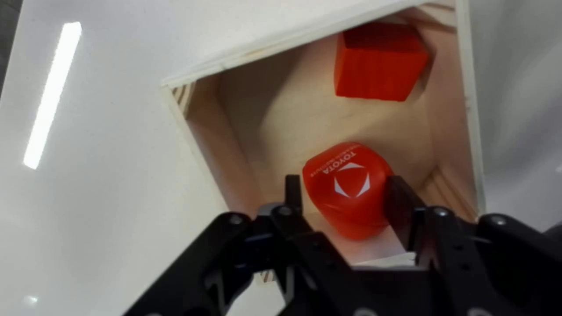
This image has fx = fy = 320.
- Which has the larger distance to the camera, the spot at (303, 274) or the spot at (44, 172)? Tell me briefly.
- The spot at (44, 172), I'd say.
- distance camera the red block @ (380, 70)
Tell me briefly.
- 6.3 inches or so.
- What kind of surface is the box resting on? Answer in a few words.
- A shiny white surface
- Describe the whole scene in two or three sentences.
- A black gripper reaches into an open wooden box and is at a rounded red object with white printing on it. A red block sits in a corner of the same box. The box is on a glossy white surface that reflects a bright strip of light.
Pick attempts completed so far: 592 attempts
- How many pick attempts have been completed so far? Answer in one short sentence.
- So far, 592 pick attempts have been completed.
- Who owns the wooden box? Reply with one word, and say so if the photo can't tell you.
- Unknown
